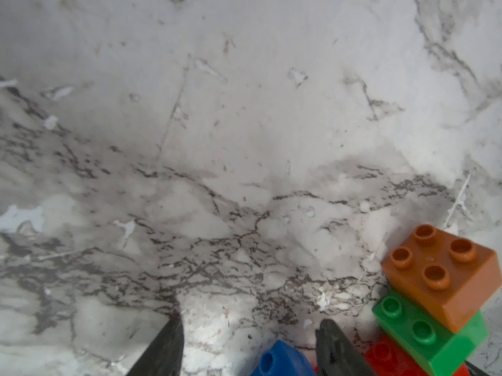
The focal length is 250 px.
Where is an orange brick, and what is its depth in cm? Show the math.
Position in the image: (444, 272)
Edges: (418, 304), (467, 239)
Span in the image = sqrt((467 - 418)**2 + (304 - 239)**2) = 81 px
Actual span ~ 3.4 cm
Depth = focal length * actual span / span in the image = 250 * 3.4 / 81 = 10.5 cm
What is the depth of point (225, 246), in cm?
9.7
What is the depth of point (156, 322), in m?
0.094
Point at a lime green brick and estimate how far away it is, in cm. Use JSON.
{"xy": [439, 350], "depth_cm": 10.0}
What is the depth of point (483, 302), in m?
0.102
